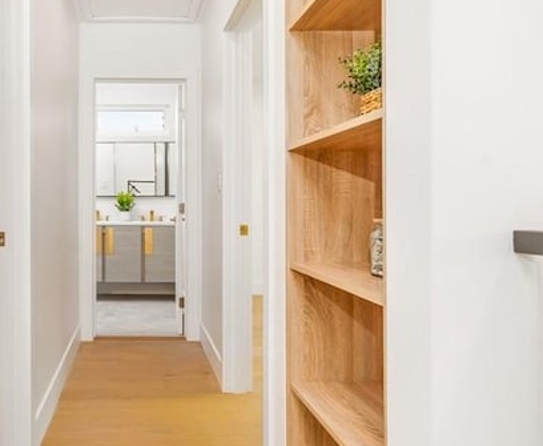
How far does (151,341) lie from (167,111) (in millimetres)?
3360

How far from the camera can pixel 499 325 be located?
1.22m

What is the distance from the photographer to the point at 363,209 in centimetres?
238

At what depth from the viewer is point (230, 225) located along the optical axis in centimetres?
393

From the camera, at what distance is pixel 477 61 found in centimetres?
121

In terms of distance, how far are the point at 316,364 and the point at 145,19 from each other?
3.58 meters

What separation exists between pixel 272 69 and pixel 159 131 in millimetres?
5457

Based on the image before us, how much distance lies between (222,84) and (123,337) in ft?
7.39

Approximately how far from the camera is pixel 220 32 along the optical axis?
162 inches

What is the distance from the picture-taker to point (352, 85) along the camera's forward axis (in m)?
2.06

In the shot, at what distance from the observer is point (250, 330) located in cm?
391

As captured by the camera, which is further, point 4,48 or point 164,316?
point 164,316

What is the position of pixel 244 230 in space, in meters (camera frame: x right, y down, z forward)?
(-0.15, 0.04, 3.93)

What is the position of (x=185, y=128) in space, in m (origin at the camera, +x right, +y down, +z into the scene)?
(-0.63, -0.70, 5.34)

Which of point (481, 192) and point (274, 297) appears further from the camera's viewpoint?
point (274, 297)

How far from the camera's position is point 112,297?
24.0ft

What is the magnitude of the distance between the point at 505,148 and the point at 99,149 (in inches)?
276

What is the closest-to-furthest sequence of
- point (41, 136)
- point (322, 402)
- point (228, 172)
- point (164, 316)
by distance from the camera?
point (322, 402), point (41, 136), point (228, 172), point (164, 316)

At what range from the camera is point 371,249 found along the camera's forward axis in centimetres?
192

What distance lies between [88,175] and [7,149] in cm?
246

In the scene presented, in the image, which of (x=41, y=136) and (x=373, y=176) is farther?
(x=41, y=136)

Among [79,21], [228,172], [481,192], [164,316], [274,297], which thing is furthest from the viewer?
[164,316]

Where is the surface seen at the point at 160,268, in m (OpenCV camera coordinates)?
(-1.08, 0.44, 7.14)
